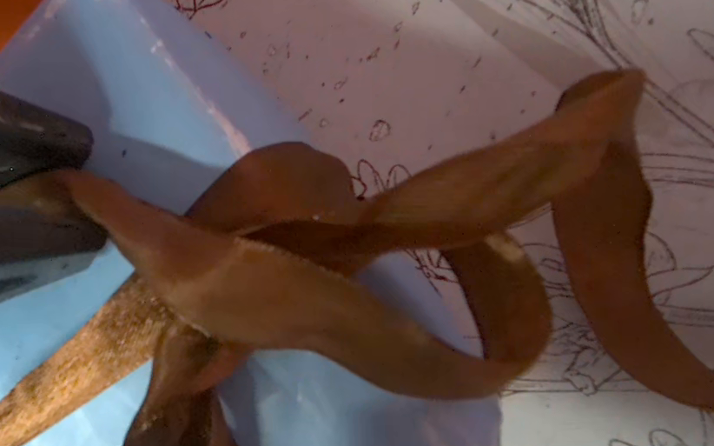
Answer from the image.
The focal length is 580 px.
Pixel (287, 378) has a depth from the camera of 4.3 in.
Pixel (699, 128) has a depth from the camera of 7.3 in.
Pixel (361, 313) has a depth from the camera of 4.0 in.
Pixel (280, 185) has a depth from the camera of 4.5 in.
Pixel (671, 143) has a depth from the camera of 7.3 in.
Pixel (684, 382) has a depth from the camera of 7.2 in.
